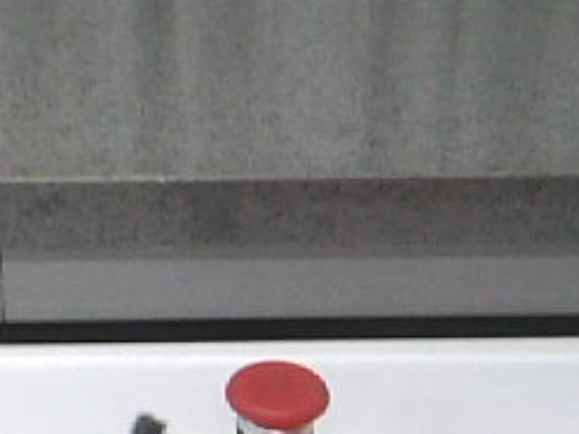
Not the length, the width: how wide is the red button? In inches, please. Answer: around 1.5 in
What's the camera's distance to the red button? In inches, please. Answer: around 16.9 in
